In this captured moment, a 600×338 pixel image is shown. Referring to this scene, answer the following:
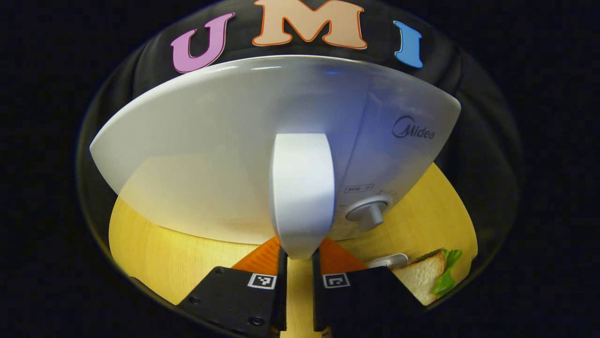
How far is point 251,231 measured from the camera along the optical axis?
14.4 centimetres

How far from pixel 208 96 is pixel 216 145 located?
0.027 meters

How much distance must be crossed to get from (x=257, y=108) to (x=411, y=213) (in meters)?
0.327

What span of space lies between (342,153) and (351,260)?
0.079 meters

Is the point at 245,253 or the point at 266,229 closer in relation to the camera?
the point at 266,229

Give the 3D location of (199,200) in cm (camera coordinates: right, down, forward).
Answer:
(-7.9, 2.5, 9.8)

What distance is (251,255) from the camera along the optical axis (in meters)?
0.085

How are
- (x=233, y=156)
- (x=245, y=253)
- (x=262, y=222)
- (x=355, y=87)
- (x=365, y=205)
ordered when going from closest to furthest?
(x=355, y=87) < (x=233, y=156) < (x=365, y=205) < (x=262, y=222) < (x=245, y=253)

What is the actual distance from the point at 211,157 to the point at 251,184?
2.9 cm

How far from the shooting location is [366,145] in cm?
6.5

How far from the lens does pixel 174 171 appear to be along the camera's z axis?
0.241ft

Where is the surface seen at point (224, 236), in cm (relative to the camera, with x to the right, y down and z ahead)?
(-10.1, 9.8, 16.6)

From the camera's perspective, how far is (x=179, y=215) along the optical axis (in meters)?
0.127

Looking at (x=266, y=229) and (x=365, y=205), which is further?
(x=266, y=229)

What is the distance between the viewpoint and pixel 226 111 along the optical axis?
5.0 cm

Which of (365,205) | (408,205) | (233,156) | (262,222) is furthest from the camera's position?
(408,205)

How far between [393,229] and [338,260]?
0.199 m

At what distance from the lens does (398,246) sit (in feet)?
0.600

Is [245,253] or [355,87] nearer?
[355,87]

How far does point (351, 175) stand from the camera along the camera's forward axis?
0.263 feet

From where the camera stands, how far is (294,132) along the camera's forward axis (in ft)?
0.190

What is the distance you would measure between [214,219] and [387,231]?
26.3 centimetres

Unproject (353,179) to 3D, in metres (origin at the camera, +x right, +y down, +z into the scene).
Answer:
(0.031, 0.005, 0.083)
